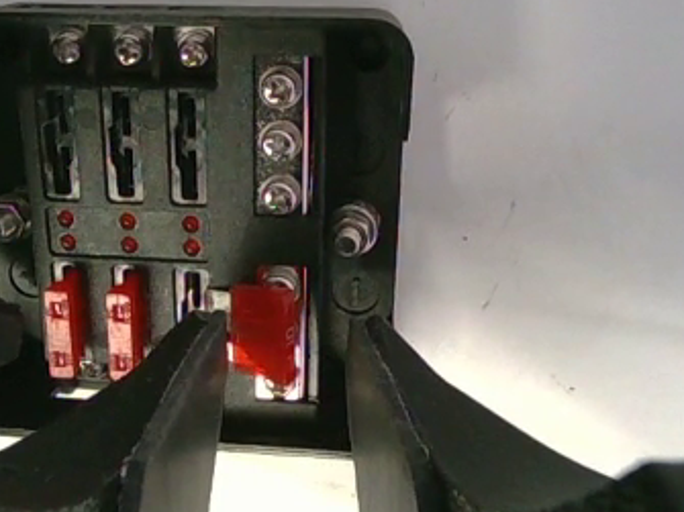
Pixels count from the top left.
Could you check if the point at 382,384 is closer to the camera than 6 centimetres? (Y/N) N
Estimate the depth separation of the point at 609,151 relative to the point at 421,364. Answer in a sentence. The point at 609,151 is farther by 6.2 centimetres.
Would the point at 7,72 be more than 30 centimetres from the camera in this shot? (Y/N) N
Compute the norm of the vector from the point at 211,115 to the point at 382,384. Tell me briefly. Close to 6.6 centimetres.
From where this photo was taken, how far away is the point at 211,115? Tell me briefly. Depth: 14.7 centimetres.
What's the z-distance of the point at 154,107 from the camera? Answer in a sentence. It's roughly 14.7 centimetres from the lens.
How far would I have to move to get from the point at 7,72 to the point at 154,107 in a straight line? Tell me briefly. About 3.0 centimetres apart.
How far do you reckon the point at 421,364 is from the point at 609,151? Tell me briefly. About 8.5 centimetres apart.
